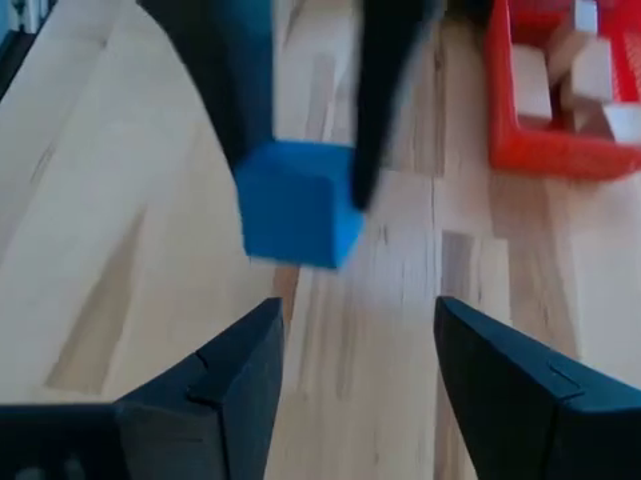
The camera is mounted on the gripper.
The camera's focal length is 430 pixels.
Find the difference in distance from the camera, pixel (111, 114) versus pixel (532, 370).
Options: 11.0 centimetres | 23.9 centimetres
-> 23.9 centimetres
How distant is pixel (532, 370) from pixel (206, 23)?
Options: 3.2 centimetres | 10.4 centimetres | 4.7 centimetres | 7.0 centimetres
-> 10.4 centimetres
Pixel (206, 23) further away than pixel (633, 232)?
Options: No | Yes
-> No
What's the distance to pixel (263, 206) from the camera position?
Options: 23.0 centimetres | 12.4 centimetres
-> 12.4 centimetres
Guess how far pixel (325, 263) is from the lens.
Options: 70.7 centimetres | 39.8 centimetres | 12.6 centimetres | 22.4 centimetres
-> 12.6 centimetres
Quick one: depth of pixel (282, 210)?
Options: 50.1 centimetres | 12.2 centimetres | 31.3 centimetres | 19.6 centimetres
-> 12.2 centimetres
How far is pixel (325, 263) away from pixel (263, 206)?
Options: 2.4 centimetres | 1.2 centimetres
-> 2.4 centimetres
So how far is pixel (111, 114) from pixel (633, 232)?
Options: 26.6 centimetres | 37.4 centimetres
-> 37.4 centimetres
